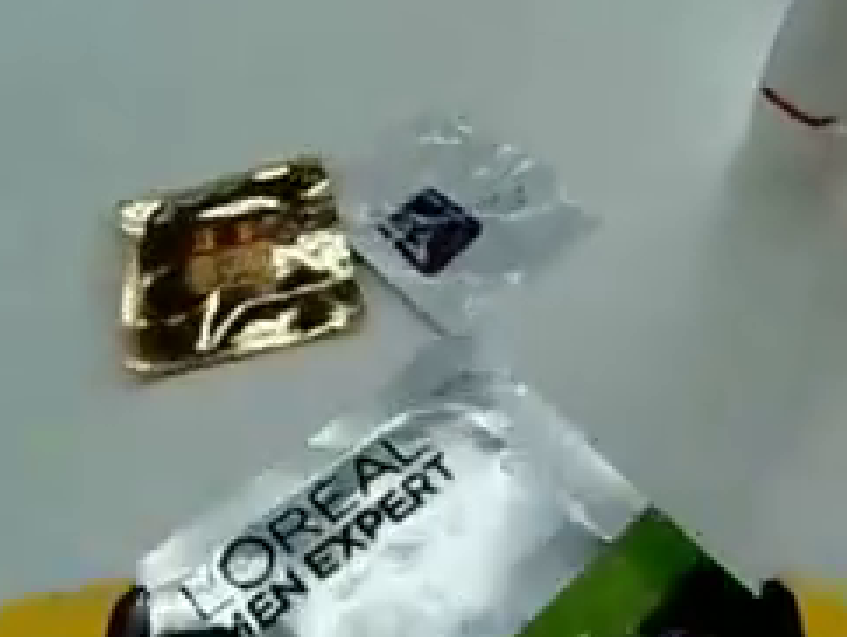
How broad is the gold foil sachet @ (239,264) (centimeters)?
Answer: 6.4
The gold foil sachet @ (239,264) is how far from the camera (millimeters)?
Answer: 199
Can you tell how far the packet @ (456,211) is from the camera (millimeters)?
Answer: 216
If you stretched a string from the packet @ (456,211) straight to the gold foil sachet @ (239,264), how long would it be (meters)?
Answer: 0.064
